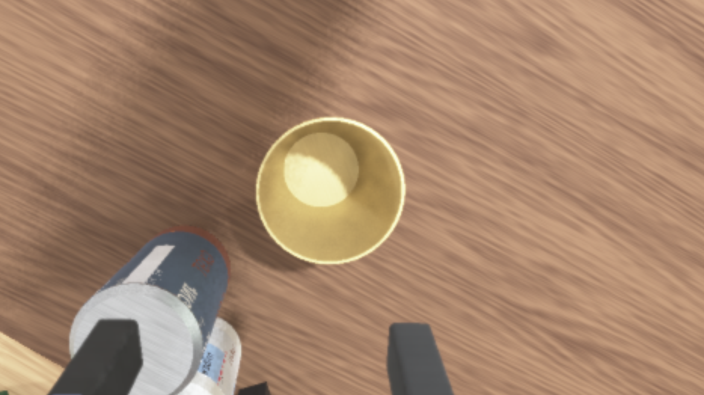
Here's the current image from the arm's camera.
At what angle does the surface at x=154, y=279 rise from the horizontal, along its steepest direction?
~89°.

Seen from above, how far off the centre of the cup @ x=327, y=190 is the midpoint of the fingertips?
~0.03 metres.

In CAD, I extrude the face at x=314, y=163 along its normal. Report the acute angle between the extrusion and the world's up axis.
~0°.

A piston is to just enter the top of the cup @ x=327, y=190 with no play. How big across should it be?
~0.08 metres.

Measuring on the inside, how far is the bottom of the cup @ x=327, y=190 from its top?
~0.09 metres.

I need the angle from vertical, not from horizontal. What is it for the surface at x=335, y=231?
~8°.

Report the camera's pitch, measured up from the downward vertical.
~13°.

